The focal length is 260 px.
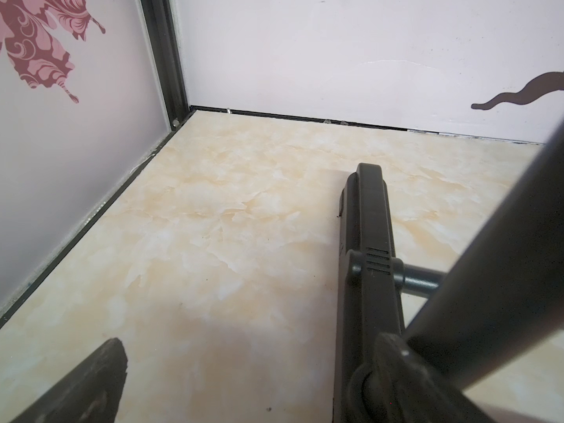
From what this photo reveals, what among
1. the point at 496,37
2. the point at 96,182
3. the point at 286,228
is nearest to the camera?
the point at 286,228

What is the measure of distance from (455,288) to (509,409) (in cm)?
16.3

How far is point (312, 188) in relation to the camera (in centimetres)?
29.7

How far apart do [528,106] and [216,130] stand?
429 mm

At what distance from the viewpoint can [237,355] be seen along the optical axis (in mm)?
173

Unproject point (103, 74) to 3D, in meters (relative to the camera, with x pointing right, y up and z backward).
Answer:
(-0.222, 0.159, -0.296)

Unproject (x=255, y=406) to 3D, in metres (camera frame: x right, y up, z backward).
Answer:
(-0.016, -0.107, -0.156)

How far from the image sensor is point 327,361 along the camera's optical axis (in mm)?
177

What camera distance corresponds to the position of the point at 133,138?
1.194ft

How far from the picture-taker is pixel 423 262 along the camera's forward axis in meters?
0.24

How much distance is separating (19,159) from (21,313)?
0.454 ft

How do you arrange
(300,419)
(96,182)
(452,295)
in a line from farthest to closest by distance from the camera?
(96,182) → (300,419) → (452,295)

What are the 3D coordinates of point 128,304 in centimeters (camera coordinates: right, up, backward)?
(-11.7, -6.6, -18.8)

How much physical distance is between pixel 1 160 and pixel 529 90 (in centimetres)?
61.4

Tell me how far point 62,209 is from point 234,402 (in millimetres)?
269

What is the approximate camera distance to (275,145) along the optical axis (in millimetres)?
354

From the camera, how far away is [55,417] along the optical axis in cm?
5.7

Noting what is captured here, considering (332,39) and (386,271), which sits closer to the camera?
(386,271)

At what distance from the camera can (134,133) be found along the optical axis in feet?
1.20

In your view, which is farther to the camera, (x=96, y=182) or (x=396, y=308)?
(x=96, y=182)

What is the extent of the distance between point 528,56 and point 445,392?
0.45m

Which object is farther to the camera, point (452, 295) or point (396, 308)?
point (396, 308)

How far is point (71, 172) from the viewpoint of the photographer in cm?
27.4
